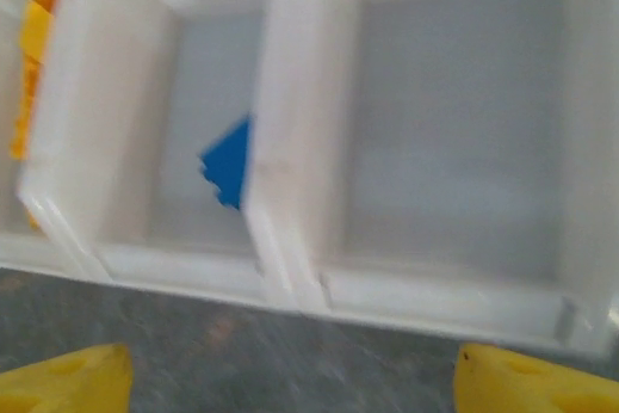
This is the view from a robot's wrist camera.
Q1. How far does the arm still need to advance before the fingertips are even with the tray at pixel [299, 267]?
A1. About 3.5 in

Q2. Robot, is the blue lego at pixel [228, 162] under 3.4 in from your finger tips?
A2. No

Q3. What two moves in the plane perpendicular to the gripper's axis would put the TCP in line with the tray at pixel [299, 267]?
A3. Right 0.1 in, down 1.5 in

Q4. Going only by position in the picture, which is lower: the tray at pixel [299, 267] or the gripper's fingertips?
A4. The gripper's fingertips

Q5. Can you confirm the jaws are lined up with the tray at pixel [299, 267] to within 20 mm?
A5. No

